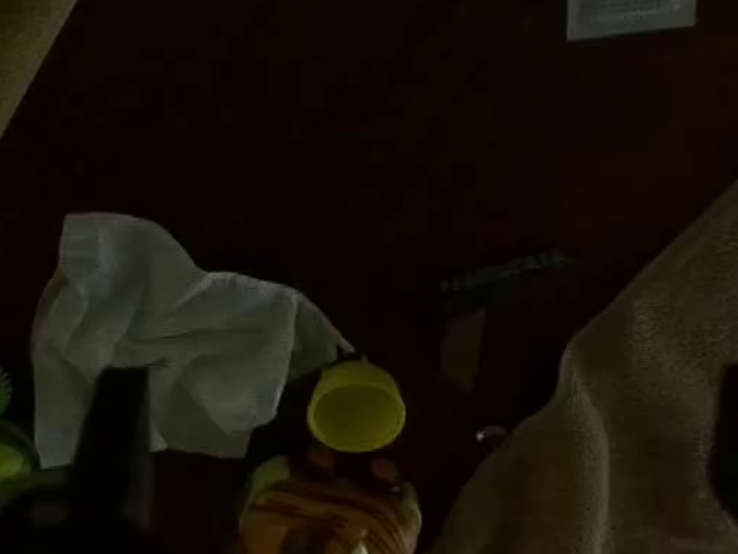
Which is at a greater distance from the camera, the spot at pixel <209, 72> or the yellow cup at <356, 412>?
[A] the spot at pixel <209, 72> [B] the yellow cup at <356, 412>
B
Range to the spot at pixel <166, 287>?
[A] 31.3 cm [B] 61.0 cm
B
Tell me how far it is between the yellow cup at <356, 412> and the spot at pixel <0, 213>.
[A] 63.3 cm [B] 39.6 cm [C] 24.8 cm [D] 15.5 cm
C
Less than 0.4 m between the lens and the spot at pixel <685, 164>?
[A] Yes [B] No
B
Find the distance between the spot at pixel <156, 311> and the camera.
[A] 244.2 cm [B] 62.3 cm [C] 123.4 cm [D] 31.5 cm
B
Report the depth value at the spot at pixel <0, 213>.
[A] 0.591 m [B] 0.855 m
A
